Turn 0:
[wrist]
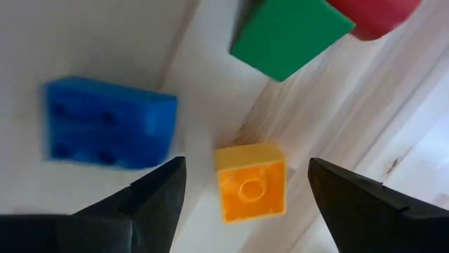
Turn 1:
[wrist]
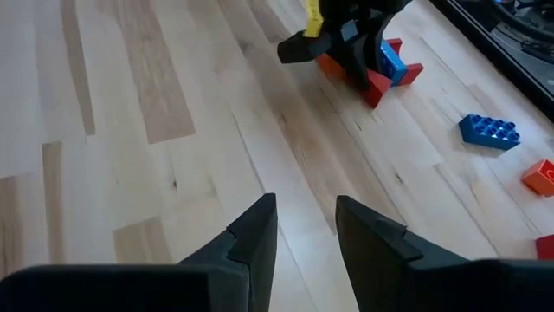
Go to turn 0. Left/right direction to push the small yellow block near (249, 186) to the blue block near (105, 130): left.
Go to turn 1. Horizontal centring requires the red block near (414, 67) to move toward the left.
